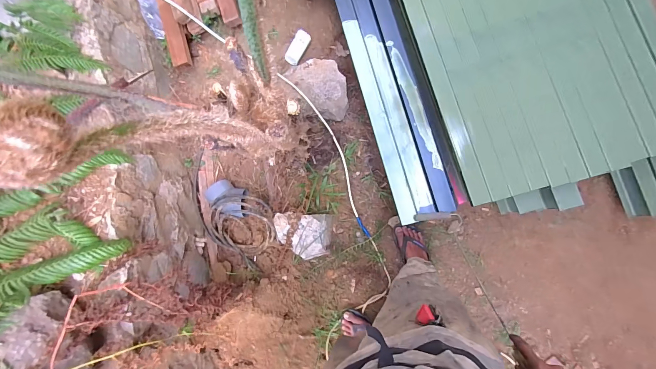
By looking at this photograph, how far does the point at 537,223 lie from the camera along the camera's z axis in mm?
1209

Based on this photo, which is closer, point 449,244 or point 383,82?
point 383,82

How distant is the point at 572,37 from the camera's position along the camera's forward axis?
3.282 ft

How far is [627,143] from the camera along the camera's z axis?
0.94 metres

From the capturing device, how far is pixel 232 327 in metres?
1.13

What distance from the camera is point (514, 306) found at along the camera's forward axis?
1.20m

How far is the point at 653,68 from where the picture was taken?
0.97 meters

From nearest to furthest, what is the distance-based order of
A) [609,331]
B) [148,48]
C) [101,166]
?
[101,166] → [609,331] → [148,48]

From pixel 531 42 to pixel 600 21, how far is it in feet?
0.66

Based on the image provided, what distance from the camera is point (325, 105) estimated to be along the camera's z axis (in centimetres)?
128.2

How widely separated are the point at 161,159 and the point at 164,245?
337mm

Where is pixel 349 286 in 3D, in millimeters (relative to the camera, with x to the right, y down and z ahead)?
(88, 416, 1271)

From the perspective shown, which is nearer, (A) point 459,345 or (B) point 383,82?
(A) point 459,345

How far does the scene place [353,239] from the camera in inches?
50.60

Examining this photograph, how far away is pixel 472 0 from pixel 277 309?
1326 millimetres

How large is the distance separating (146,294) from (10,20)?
3.172 feet

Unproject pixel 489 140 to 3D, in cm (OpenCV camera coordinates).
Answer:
(52.4, -14.4, 100.6)

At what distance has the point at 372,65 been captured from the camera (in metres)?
1.10

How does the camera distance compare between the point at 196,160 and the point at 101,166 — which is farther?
the point at 196,160

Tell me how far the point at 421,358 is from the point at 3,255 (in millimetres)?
1169

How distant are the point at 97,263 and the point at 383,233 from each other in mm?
980

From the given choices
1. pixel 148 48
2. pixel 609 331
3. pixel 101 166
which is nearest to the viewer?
pixel 101 166

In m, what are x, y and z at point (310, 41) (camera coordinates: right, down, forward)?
(-0.079, -0.650, 1.417)
